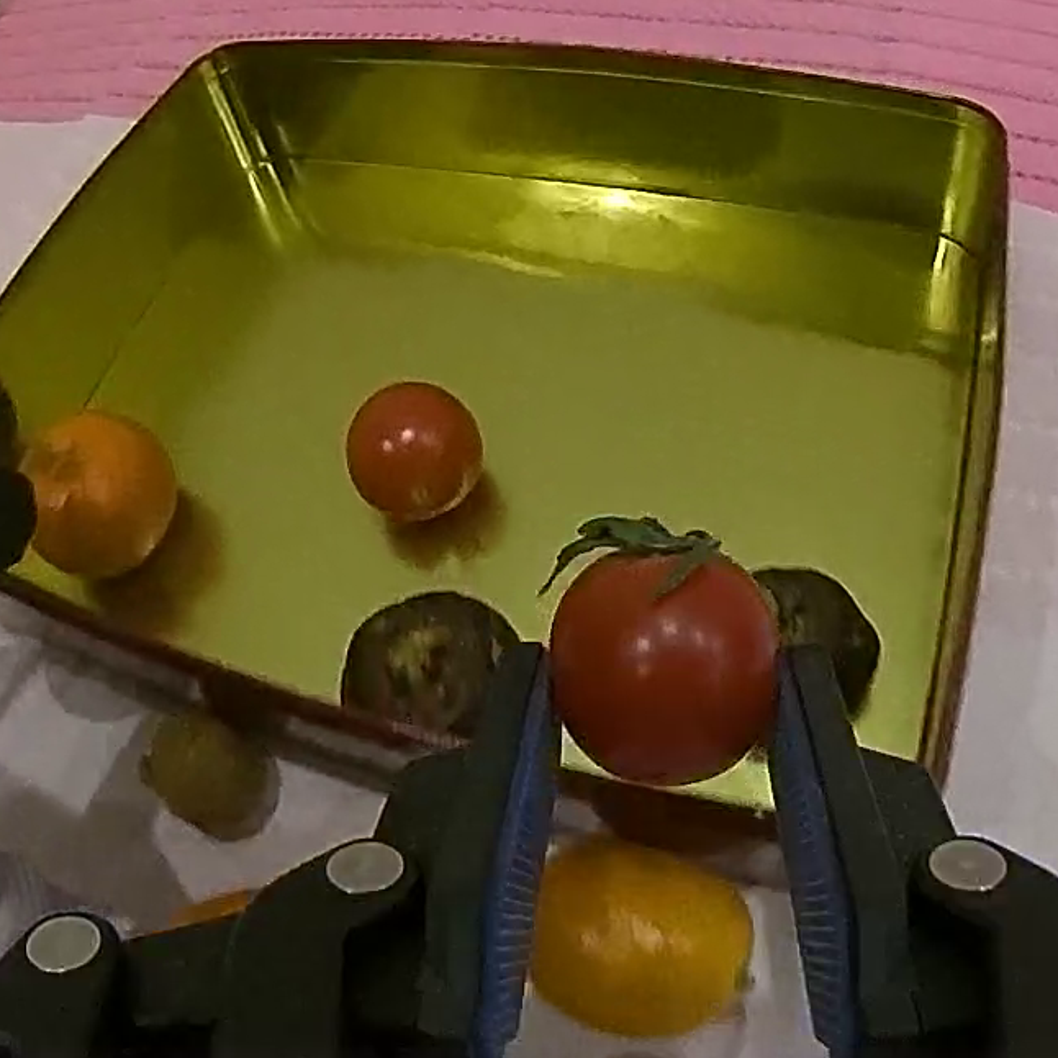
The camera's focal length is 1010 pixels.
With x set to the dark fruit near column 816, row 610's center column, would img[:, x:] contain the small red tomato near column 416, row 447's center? no
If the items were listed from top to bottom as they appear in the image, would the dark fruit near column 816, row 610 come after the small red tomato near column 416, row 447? yes
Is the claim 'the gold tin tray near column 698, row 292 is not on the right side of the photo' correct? no
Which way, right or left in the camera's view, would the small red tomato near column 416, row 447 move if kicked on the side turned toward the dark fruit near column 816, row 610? left
